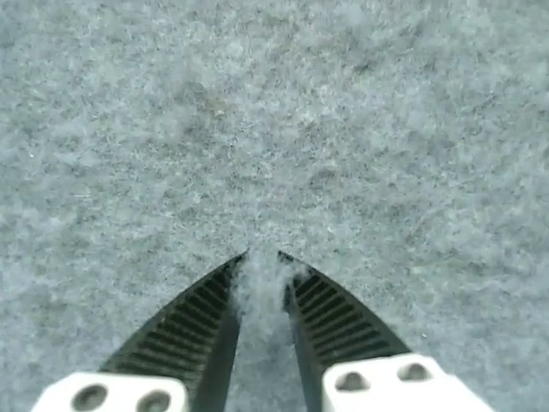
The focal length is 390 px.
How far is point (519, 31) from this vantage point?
13.9 cm

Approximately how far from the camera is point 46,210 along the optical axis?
0.142 meters

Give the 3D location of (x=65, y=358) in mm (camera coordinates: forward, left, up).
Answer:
(136, 73, -54)

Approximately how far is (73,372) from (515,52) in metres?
0.193

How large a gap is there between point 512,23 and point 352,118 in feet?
0.221

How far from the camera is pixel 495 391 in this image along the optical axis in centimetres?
12.8

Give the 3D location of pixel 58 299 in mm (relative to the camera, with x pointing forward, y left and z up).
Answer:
(138, 77, -34)

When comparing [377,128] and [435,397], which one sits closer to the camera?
[435,397]

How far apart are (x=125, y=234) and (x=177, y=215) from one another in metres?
0.020

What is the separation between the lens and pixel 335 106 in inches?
5.51

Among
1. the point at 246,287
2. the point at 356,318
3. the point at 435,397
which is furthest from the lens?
the point at 246,287

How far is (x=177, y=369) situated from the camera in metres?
0.083

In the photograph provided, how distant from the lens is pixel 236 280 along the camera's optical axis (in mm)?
119

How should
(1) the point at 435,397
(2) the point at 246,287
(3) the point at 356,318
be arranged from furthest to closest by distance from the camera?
(2) the point at 246,287, (3) the point at 356,318, (1) the point at 435,397

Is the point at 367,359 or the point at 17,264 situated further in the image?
the point at 17,264

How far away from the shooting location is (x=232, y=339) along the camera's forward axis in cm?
11.3

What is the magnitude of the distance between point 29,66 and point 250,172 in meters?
0.095

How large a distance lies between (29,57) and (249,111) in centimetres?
8.8

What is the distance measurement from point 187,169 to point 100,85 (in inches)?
1.83

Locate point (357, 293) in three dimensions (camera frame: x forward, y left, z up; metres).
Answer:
(0.133, -0.028, -0.030)

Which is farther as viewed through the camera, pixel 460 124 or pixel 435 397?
pixel 460 124

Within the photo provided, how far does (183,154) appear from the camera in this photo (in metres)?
0.141

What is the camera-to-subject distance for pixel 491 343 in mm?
129
